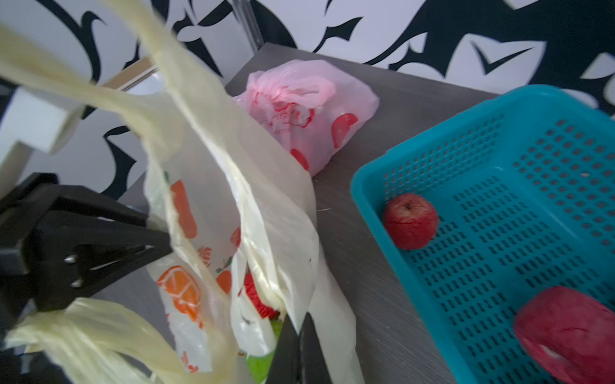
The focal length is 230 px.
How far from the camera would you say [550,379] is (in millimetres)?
233

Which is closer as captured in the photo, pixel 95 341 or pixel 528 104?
pixel 95 341

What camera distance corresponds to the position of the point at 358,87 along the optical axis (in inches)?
12.84

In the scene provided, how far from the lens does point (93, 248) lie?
0.154 metres

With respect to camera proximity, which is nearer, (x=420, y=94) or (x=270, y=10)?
(x=420, y=94)

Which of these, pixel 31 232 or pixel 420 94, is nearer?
pixel 31 232

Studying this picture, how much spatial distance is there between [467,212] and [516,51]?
26.6 centimetres

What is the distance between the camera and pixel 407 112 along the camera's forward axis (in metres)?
0.436

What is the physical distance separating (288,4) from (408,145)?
1.609 feet

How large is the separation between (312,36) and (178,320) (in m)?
0.622

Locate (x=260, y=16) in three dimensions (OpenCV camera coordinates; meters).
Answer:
(-0.131, -0.453, 0.627)

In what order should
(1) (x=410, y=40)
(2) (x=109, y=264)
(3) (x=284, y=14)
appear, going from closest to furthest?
1. (2) (x=109, y=264)
2. (1) (x=410, y=40)
3. (3) (x=284, y=14)

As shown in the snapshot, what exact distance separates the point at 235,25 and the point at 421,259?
2.272 feet

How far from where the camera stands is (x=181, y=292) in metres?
0.182

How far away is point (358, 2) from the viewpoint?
17.90 inches

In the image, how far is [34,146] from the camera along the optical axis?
0.373 feet

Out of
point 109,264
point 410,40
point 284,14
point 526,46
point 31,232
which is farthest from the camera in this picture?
point 284,14

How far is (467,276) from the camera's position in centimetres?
29.1

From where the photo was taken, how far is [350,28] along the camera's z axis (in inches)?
19.94

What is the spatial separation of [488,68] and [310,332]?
0.526 metres

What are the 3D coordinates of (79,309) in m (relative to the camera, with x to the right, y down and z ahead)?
(-0.157, 0.076, 0.152)

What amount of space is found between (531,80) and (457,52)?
0.405 ft

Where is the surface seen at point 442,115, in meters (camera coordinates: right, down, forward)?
(0.239, -0.127, 0.413)
